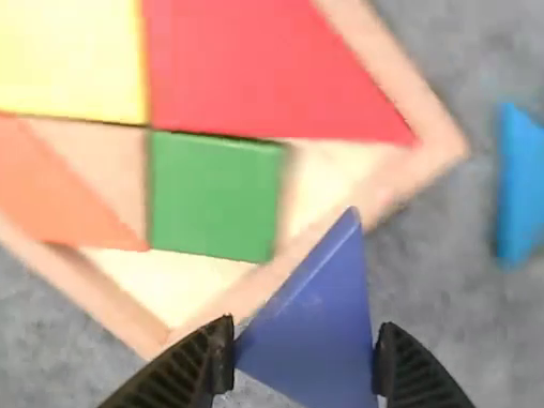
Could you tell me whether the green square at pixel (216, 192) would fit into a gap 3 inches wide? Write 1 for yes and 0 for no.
1

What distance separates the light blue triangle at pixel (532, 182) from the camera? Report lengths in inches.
It's 5.5 inches away.

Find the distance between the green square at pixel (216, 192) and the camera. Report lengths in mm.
Maybe 140 millimeters.

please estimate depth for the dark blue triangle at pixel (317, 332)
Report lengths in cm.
Depth: 11.8 centimeters.

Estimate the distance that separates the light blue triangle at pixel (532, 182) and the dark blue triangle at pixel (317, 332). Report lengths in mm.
Roughly 77 millimeters in a straight line.

